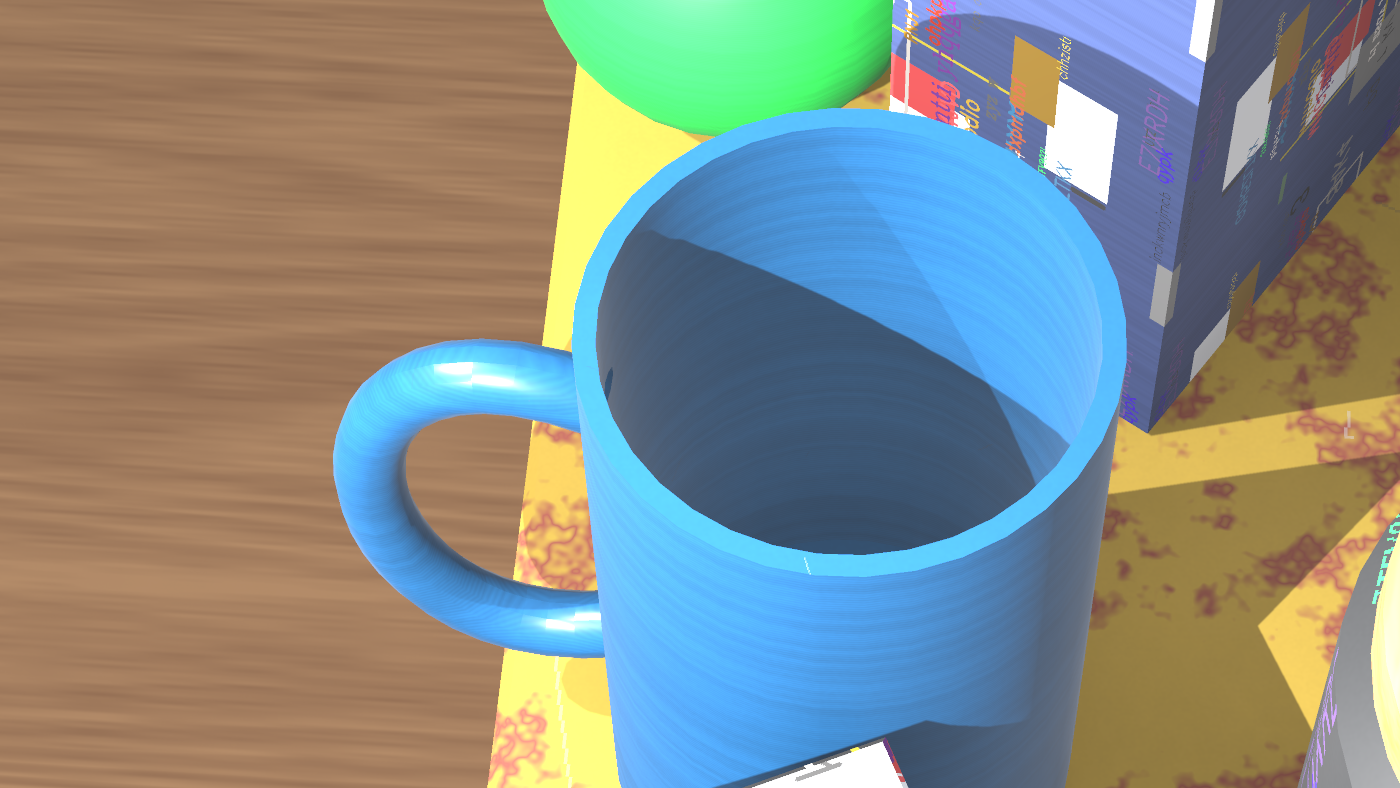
[INFO] estimated depth of the surface at (1043, 438): 49.9 centimetres.
[INFO] the mug near (809, 417) observed depth: 52.6 centimetres.
[INFO] distance from the mug near (809, 417) to the surface at (1043, 438): 4.2 centimetres.
